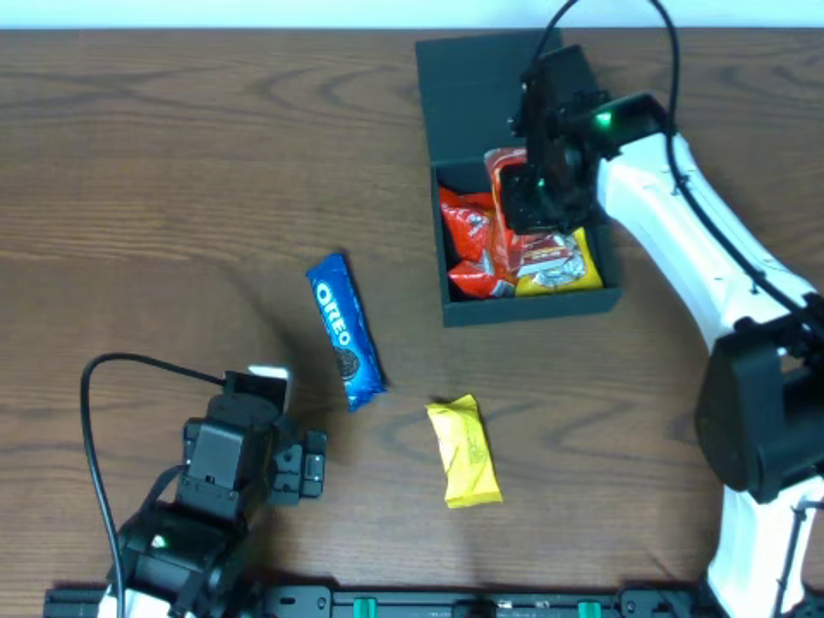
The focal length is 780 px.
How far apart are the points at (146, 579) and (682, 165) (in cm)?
48.0
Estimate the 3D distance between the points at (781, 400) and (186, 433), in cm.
53.2
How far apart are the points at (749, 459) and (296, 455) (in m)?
0.409
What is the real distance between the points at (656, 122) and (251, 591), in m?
0.527
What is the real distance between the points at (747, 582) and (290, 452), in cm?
40.6
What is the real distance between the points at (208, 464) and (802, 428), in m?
0.423
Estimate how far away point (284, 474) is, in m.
0.737
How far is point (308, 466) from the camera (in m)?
0.756
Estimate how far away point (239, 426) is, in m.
0.600
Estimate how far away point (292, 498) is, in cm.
74.3
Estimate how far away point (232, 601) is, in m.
0.685
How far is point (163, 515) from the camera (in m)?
0.583
